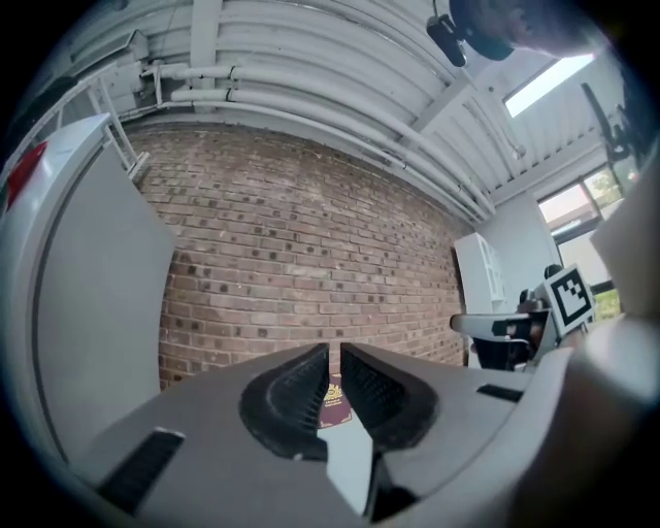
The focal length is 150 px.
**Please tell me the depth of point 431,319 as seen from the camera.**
Its depth is about 1.015 metres.

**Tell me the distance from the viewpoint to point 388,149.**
Estimated at 1.164 metres.

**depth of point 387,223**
About 1.103 metres.

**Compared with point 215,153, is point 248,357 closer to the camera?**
Yes

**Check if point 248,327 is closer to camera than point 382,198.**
Yes

